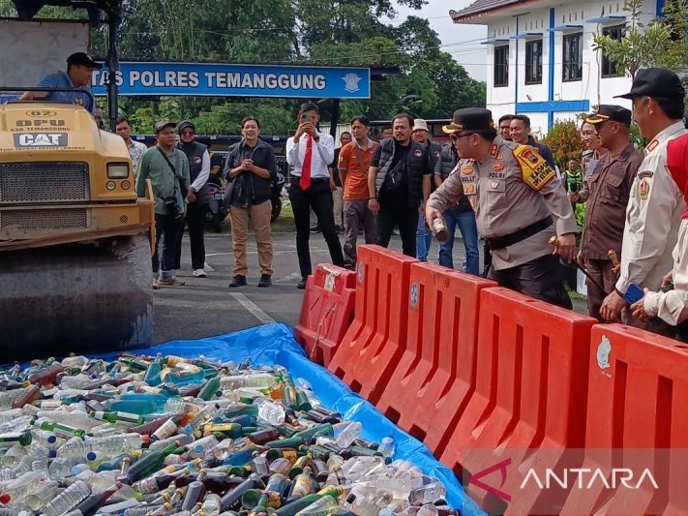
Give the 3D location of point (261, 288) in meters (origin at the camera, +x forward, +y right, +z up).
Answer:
(12.66, -0.97, -0.35)

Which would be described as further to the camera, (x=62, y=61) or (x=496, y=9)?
(x=496, y=9)

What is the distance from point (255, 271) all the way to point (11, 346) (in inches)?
253

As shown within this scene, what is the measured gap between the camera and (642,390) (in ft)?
14.0

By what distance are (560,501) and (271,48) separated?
4199 cm

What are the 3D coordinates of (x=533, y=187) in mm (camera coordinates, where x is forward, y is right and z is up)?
(7027, 1236, 460)

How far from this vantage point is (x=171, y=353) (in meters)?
8.74

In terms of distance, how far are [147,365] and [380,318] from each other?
6.08 feet

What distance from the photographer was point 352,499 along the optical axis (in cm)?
514

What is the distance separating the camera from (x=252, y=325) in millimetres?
10196

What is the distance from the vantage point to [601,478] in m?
4.49

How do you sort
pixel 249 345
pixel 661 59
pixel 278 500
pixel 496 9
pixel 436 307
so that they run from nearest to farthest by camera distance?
pixel 278 500 < pixel 436 307 < pixel 249 345 < pixel 661 59 < pixel 496 9

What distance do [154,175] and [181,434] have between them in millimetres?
6726

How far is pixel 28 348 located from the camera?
27.0 ft

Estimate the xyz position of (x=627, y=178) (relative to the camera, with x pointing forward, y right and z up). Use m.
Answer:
(7.07, 1.86, 0.52)

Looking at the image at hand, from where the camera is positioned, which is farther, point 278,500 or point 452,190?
point 452,190

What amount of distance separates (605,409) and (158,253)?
9.85 m

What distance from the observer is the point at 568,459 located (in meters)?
4.75

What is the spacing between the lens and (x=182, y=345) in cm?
904

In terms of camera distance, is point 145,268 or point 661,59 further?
point 661,59

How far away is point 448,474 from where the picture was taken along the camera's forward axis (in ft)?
17.9

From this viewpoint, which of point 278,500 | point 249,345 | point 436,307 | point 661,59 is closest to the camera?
point 278,500

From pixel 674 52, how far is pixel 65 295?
24.9 feet
